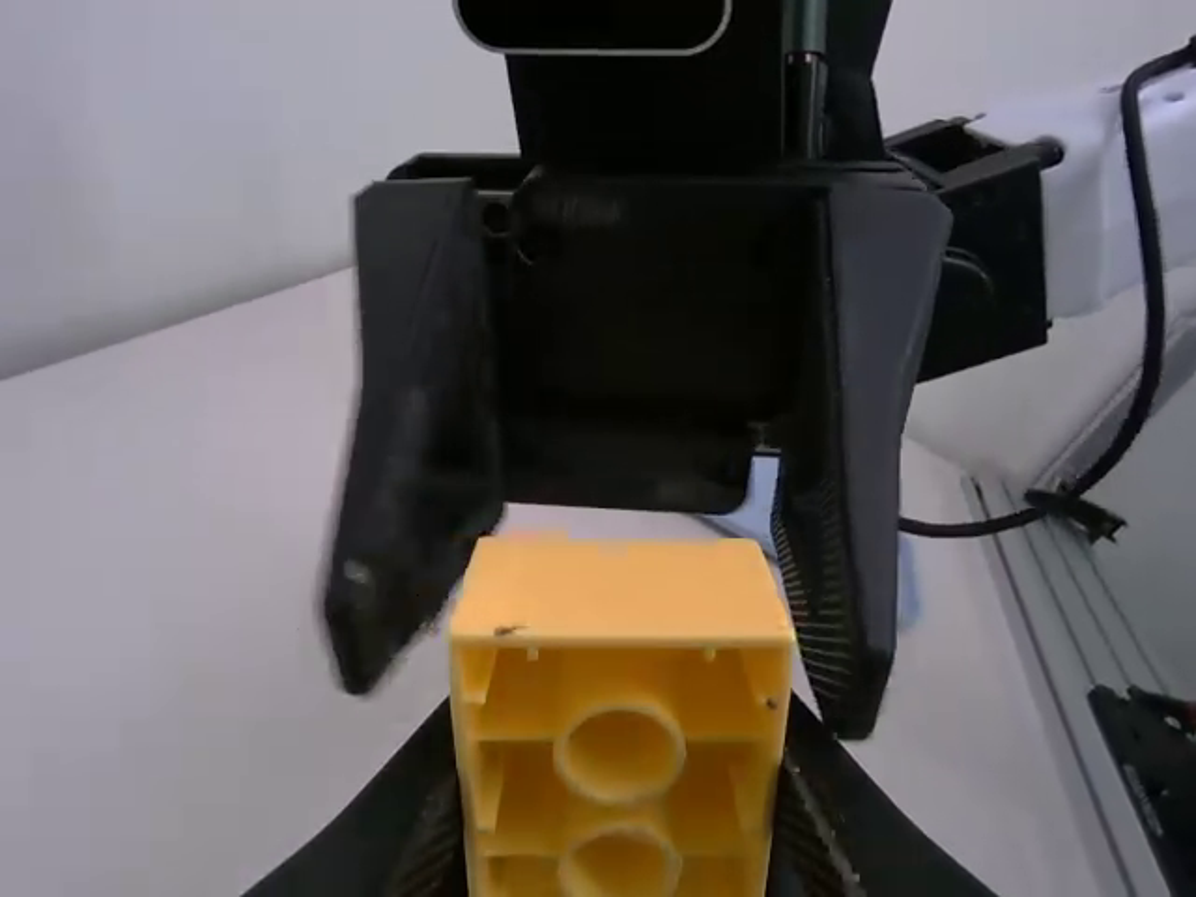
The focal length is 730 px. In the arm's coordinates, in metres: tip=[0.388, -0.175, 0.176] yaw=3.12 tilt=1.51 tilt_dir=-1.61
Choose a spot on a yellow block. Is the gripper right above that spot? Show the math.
Yellow block: pixel (621, 591)
Where the gripper would land: (617, 720)
Error right in the picture ~ -0.010 m
Error up in the picture ~ -0.007 m (measured in the arm's xy plane; from this camera angle, the point appears above the landing spot)
Picture right, in the arm's axes = (cos(yaw), sin(yaw)) = (cos(3.12), sin(3.12)) = (-1.000, 0.022)
Picture up, in the arm's axes = (-sin(yaw), cos(yaw)) = (-0.022, -1.000)
Move = error right * picture right + error up * picture up = -0.010 * (-1.000, 0.022) + (-0.007) * (-0.022, -1.000) = (0.010, 0.007) m
Goal = tip + move = (0.388, -0.175) + (0.010, 0.007) = (0.398, -0.168) m
Length of the move = sqrt(0.010**2 + 0.007**2) = 0.012 m
Lined up (within 0.02 m)? 0.012 < 0.02, so yes
